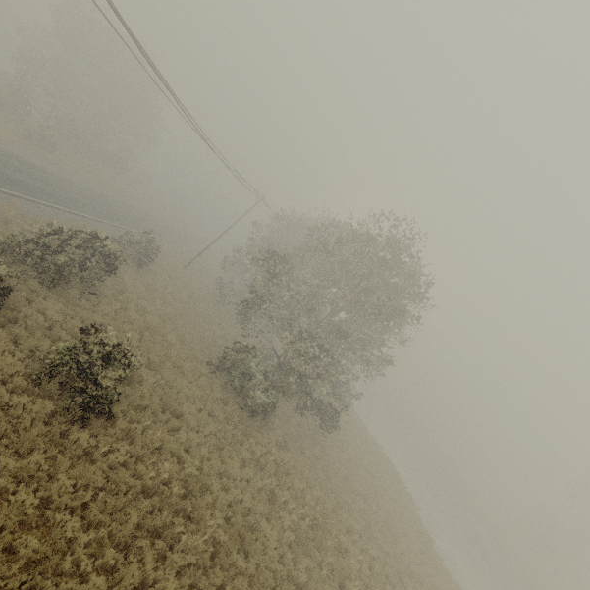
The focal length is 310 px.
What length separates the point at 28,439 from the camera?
843 centimetres

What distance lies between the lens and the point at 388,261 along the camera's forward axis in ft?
63.7

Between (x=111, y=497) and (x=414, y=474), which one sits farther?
(x=414, y=474)

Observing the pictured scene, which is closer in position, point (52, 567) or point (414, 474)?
point (52, 567)

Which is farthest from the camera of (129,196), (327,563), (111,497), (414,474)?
(129,196)

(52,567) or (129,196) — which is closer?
(52,567)

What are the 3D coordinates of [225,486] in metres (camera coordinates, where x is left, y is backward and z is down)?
(2.91, -12.93, 8.01)

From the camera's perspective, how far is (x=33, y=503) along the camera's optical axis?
7.58 metres

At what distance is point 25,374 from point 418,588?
22.1 metres

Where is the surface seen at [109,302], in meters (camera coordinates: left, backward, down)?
(10.45, -17.68, 0.47)

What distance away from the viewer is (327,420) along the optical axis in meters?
20.3

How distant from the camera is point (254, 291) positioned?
19.9m

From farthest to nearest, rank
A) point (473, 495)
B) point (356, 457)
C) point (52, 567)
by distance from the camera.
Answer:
point (473, 495) > point (356, 457) > point (52, 567)

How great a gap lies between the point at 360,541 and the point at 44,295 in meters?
19.9

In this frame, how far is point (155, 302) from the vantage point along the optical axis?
70.4 feet

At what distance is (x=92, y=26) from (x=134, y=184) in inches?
910

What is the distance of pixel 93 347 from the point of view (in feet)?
35.5

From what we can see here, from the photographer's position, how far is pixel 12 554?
6685 mm
